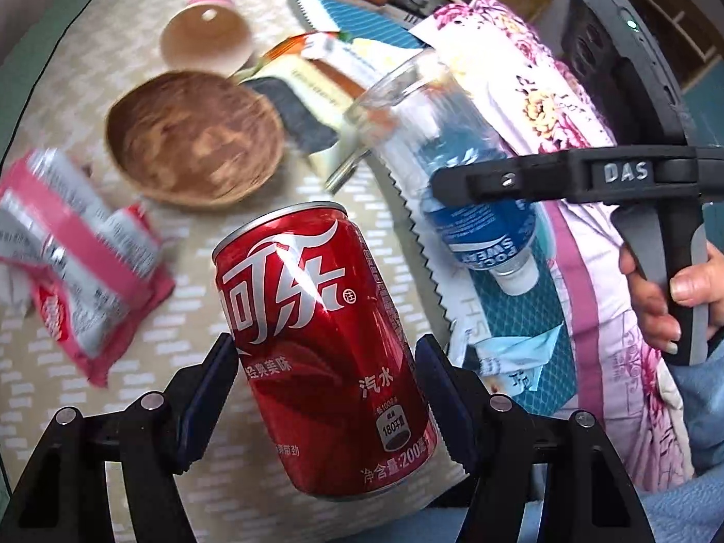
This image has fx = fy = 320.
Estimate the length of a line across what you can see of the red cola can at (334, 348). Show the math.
Physical span ≈ 5.4 cm
Endpoints: (248, 381), (400, 323)
Span in the image = √((400 - 248)² + (381 - 323)²) = 163 px
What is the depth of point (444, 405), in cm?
7.9
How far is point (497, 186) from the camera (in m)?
0.126
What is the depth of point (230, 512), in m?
0.114
